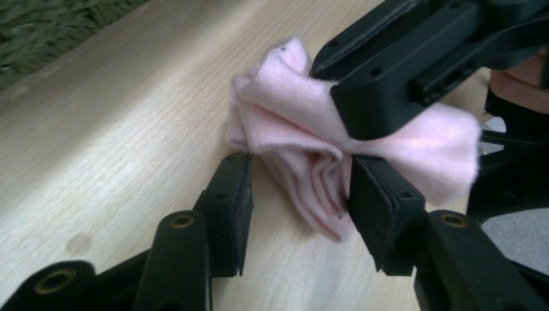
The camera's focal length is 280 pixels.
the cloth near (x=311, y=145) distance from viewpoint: 9.0 centimetres
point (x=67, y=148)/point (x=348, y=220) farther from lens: point (x=348, y=220)
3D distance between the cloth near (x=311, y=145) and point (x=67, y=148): 7.8 centimetres
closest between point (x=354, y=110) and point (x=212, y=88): point (x=354, y=110)
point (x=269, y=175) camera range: 11.9 centimetres
